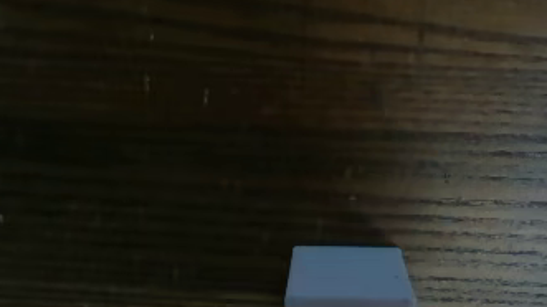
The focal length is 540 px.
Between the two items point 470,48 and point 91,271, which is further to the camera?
point 91,271

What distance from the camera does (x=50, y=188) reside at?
13.2 cm

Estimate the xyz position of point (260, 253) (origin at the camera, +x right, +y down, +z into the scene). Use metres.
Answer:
(-0.003, 0.024, 0.130)

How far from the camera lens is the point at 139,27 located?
122 mm

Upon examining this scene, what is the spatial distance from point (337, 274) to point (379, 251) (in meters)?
0.015

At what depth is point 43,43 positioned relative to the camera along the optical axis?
12.5 cm

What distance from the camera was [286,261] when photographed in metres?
0.129

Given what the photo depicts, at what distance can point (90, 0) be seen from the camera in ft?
0.400

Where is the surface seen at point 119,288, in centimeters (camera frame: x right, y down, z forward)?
(-3.7, 3.3, 13.5)

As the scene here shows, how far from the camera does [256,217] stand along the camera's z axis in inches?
5.04

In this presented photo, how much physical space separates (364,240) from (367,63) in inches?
1.64

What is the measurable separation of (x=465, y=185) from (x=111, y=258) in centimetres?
8.6

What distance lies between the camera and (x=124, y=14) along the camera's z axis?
12.2cm

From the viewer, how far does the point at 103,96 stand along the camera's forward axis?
0.126 metres

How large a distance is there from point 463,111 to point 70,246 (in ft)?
0.322

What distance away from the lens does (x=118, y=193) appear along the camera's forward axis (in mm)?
130

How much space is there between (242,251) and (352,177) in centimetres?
3.2

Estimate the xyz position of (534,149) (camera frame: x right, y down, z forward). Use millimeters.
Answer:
(61, -1, 118)

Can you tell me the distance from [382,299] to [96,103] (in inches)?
3.00
